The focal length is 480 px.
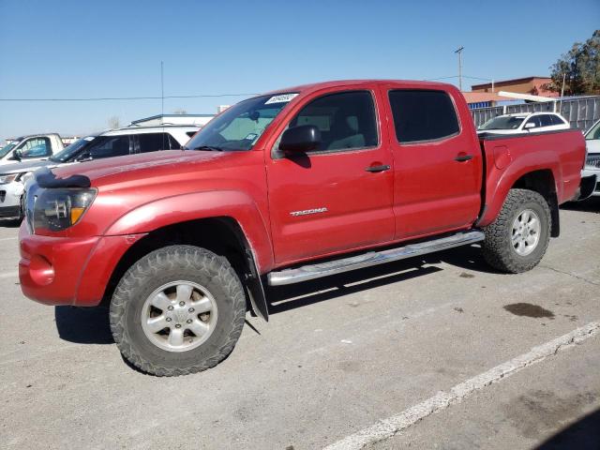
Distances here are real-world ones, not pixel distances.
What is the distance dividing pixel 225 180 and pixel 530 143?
332 centimetres

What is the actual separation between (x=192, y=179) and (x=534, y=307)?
309 centimetres

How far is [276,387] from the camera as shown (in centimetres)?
298

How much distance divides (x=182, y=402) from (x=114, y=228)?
3.66 ft

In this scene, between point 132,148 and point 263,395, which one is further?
point 132,148

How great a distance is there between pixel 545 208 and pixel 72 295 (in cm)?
460

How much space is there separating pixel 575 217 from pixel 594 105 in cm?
1305

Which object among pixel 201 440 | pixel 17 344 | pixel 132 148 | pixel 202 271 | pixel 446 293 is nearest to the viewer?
pixel 201 440

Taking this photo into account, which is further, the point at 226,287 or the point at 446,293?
the point at 446,293

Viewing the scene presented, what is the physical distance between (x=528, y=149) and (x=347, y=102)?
83.3 inches

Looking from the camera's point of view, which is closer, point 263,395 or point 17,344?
point 263,395

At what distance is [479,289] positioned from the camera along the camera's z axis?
4.66 m

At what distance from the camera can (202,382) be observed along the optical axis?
3078mm

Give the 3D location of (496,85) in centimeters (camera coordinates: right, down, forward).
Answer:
(2319, -1644, 5647)

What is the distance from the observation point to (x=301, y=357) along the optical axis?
3.37 metres

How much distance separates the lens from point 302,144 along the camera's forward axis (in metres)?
3.37

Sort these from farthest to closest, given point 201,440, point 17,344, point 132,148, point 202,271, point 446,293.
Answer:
1. point 132,148
2. point 446,293
3. point 17,344
4. point 202,271
5. point 201,440

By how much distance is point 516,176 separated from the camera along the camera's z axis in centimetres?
475

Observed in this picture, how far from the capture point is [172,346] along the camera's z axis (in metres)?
3.12

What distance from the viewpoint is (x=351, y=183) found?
12.3 feet

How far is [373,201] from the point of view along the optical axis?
3.91 meters

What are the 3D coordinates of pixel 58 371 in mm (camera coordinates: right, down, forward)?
(-1652, 1004, 3273)

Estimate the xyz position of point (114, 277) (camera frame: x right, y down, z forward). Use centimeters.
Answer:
(-130, 36, 335)
